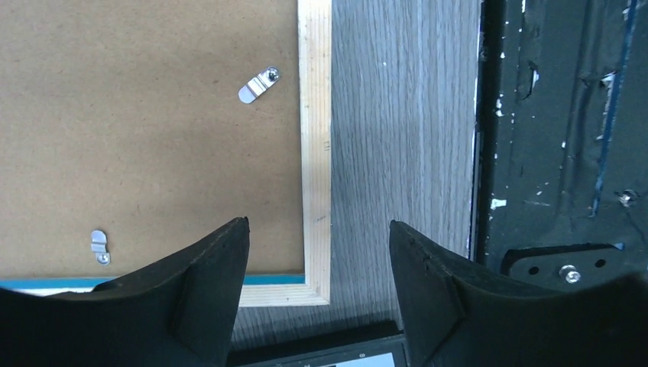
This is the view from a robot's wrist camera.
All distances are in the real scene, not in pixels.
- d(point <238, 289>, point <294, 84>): 98 millimetres.
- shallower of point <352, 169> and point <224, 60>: Point <224, 60>.
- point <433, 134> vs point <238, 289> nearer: Point <238, 289>.
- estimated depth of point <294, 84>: 161 millimetres.
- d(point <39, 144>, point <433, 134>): 204 millimetres.
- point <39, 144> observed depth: 166 millimetres.
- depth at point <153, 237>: 189 millimetres.
